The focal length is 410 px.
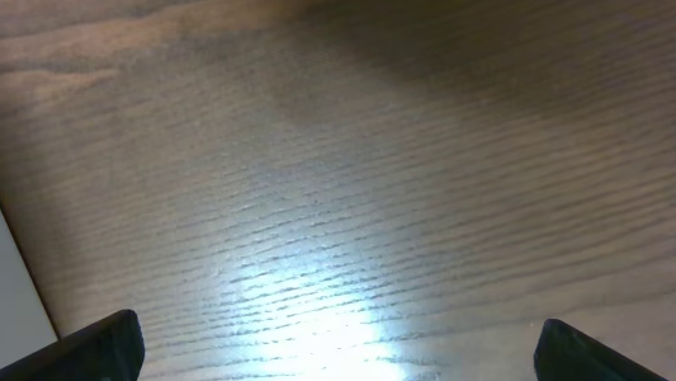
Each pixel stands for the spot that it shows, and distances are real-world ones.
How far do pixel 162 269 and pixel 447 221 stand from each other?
141 mm

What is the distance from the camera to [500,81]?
0.18 meters

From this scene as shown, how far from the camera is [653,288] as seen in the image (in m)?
0.19

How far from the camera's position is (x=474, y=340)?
7.97 inches

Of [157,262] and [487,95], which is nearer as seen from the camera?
[487,95]

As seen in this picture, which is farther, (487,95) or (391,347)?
(391,347)

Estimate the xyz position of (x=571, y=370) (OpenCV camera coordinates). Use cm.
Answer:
(4.7, 3.6, 8.1)

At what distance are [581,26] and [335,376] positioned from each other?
7.82 inches

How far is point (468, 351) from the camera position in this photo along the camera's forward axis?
0.20m

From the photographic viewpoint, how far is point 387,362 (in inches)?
8.14

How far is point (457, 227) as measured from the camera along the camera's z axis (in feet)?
0.63

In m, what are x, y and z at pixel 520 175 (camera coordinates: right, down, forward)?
(0.083, -0.007, 0.187)

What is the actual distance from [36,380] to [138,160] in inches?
5.68

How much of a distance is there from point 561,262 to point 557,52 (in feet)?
0.31

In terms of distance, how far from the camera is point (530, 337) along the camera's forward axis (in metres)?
0.20

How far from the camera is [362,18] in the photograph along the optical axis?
0.18 m

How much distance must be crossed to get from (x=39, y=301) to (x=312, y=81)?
0.18 m

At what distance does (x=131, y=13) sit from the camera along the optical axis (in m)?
0.18

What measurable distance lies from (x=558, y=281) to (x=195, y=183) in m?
0.18

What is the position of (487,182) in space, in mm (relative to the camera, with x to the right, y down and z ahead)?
(68, -4, 188)
